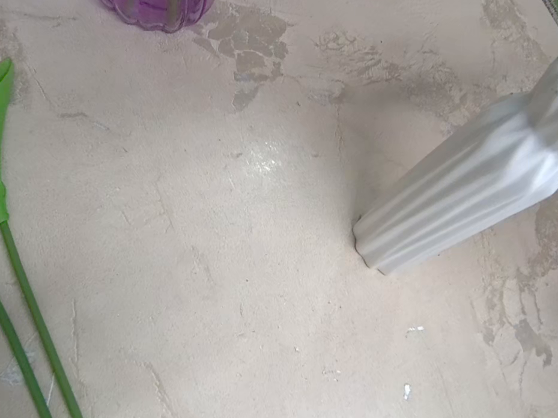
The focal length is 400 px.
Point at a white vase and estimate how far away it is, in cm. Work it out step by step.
Position in the image: (505, 161)
Edge pixels: (453, 133), (509, 216)
Span in the image = sqrt((509 - 453)^2 + (216 - 133)^2) = 100 px
Physical span: about 5.5 cm
Depth = focal length * physical span / span in the image = 400 * 5.5 / 100 = 22.0 cm
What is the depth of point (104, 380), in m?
0.246
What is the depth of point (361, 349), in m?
0.316
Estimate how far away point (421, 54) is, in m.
0.453
